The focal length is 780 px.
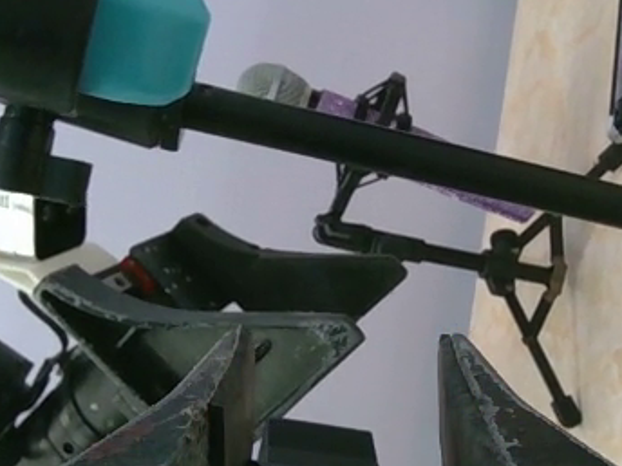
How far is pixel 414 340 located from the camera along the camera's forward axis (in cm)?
83.9

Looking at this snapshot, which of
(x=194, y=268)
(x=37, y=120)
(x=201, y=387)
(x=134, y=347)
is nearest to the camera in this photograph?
(x=201, y=387)

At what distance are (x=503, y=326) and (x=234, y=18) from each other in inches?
17.29

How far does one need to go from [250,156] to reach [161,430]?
75.6 cm

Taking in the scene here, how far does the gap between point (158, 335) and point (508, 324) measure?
1.494ft

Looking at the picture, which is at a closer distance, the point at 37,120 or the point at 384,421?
the point at 37,120

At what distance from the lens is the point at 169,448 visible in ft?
0.30

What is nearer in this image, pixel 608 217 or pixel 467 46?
pixel 608 217

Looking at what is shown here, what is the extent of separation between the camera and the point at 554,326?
59.6 centimetres

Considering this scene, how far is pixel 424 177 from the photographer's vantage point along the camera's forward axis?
0.17 metres

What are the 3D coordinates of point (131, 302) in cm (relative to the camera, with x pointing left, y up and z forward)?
(6.9, -2.7, 30.9)

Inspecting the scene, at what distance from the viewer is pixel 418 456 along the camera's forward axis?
82.5 centimetres

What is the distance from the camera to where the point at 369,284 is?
381 millimetres

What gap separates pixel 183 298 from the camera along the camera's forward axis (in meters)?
0.38

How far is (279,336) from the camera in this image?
11.63 inches

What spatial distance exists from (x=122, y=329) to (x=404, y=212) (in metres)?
0.58

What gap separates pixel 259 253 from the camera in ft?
1.31

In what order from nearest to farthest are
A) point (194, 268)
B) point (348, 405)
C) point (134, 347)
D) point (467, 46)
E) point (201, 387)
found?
point (201, 387), point (134, 347), point (194, 268), point (348, 405), point (467, 46)

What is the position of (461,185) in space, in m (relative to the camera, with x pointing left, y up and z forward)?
(-0.034, 0.011, 0.173)

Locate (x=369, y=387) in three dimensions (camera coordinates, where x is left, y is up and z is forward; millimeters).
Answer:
(-64, -164, 828)

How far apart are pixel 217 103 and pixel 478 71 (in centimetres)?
77.2

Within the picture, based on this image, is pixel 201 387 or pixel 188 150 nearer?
pixel 201 387

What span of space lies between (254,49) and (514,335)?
41.9 cm
